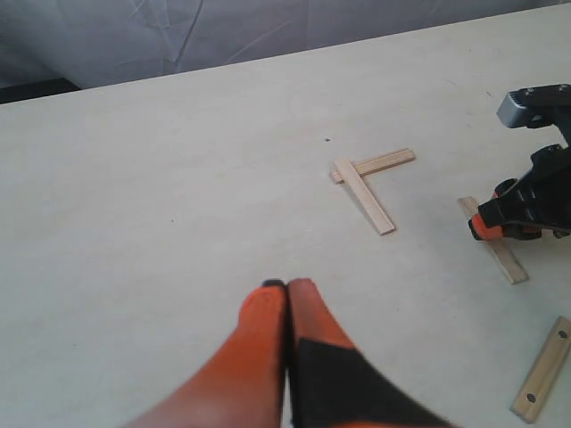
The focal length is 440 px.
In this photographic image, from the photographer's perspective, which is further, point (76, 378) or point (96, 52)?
point (96, 52)

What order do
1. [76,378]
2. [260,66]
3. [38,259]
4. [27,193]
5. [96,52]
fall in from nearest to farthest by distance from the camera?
1. [76,378]
2. [38,259]
3. [27,193]
4. [260,66]
5. [96,52]

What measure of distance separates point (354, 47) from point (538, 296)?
46.0cm

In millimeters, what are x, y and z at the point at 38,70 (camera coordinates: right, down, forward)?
(-474, -238, 858)

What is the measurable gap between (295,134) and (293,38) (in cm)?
33.5

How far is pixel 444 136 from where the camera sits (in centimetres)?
58.9

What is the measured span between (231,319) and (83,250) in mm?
178

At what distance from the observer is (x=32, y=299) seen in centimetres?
43.1

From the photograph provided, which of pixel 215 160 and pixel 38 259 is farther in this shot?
pixel 215 160

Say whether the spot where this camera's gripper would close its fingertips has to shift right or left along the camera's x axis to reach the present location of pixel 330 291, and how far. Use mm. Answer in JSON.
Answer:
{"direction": "right", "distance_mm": 45}

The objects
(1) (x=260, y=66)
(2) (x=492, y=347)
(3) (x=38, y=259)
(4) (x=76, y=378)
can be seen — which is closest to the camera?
(4) (x=76, y=378)

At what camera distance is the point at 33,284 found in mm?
440

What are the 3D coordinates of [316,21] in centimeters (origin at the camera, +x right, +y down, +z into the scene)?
(6.0, -32.2, 82.6)

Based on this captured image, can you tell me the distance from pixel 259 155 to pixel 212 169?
0.204 feet

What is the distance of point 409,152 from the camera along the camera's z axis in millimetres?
558

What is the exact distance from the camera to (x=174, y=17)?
2.445ft

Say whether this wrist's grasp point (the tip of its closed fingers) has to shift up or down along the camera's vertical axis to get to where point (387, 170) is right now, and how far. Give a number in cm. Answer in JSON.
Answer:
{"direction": "up", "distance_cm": 6.1}

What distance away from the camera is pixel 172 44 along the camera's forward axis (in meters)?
0.784

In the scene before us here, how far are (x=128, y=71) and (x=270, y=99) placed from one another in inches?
13.17

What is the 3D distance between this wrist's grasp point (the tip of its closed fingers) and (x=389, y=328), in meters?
0.330

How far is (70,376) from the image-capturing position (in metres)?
0.387

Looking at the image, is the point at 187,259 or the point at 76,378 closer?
the point at 76,378

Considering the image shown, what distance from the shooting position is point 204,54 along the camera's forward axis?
2.686 ft

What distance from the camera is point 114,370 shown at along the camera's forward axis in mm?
391

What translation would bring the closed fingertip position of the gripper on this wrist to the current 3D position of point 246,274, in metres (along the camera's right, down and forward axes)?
(-0.040, 0.051, 0.332)

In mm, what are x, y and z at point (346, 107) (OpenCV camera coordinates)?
(88, -123, 623)

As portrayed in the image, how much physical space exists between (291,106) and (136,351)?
375mm
